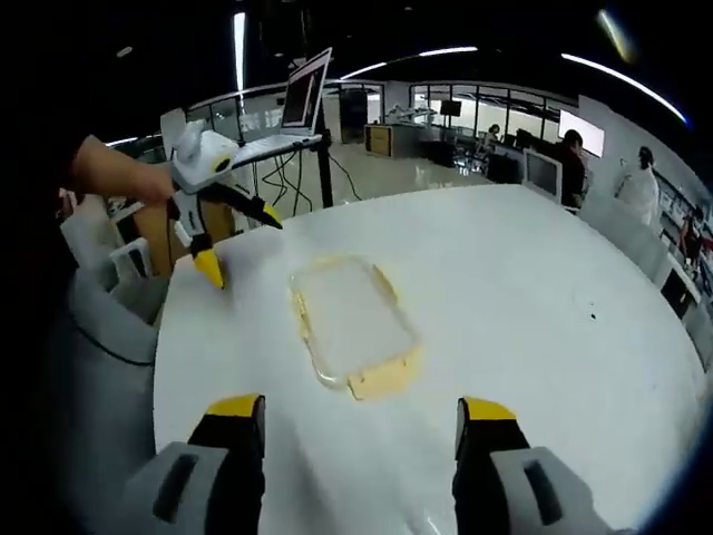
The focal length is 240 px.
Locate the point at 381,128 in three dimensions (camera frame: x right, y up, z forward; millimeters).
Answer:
(463, 3143, 3923)

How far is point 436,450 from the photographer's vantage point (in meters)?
0.149

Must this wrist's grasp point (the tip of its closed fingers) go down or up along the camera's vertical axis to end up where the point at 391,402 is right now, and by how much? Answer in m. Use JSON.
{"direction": "down", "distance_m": 0.047}

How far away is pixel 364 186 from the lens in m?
2.845

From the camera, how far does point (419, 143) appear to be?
406.1cm

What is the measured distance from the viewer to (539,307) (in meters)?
0.259

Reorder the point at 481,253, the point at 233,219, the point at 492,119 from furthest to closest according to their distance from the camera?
the point at 492,119 → the point at 233,219 → the point at 481,253

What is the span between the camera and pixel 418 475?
5.28 inches

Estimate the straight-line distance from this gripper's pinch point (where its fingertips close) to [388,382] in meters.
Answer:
0.079

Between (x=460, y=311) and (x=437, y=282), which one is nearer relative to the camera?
(x=460, y=311)

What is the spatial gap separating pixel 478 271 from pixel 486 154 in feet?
15.243

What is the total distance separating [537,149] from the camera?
9.162 feet

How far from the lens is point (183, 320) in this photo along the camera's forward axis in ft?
0.844

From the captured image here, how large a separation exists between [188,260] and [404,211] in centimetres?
45.9

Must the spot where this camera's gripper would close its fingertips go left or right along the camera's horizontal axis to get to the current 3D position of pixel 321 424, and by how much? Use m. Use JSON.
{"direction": "left", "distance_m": 0.042}

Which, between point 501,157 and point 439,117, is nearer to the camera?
point 501,157

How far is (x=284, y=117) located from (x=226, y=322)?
713 millimetres

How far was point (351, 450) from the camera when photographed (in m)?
0.154

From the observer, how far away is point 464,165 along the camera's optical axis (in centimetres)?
390.5

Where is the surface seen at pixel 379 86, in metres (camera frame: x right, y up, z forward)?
(0.527, 5.030, 4.314)

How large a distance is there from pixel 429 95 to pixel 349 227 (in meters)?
6.267

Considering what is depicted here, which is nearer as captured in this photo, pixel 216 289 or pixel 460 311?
pixel 460 311

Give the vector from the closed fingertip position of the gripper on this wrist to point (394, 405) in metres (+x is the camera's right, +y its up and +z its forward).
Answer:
(0.020, -0.048, 0.056)

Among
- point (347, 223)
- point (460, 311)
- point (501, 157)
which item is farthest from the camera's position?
point (501, 157)

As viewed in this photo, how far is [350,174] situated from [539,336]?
3.597 metres

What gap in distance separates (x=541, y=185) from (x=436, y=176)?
215.9 cm

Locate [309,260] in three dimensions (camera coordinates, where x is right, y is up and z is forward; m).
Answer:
(-0.074, 0.038, 0.347)
